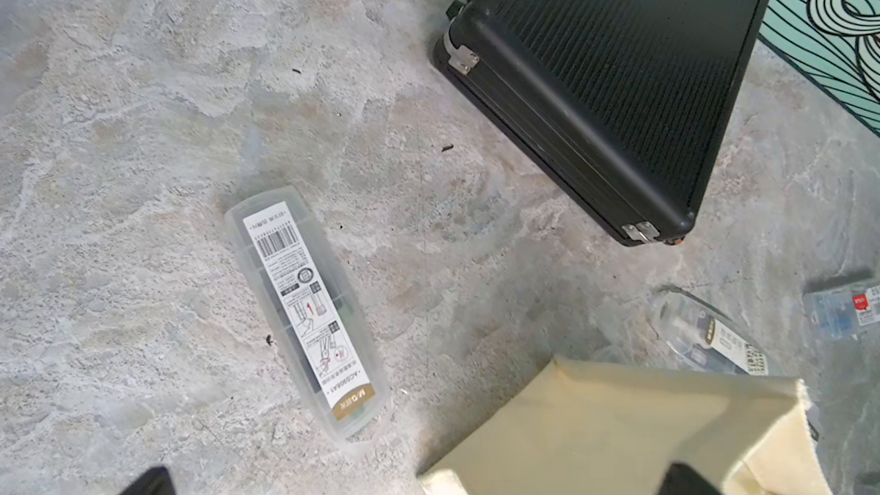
Q: lateral offset of the bag at (600, 460) from the end effector's fingertips. Use cm. A rough figure will do.
=> 9 centimetres right
6 centimetres forward along the gripper axis — would that still leave it short of the bag at (600, 460)? Return a boolean.
=> true
